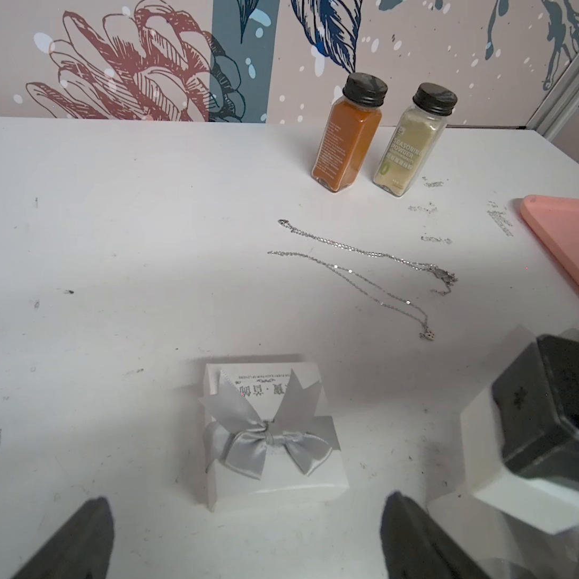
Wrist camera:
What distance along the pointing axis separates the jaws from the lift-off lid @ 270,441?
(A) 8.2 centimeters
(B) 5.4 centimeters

A

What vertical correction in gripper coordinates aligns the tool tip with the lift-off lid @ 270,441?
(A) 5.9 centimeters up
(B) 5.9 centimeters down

B

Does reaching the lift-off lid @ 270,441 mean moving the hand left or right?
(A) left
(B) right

B

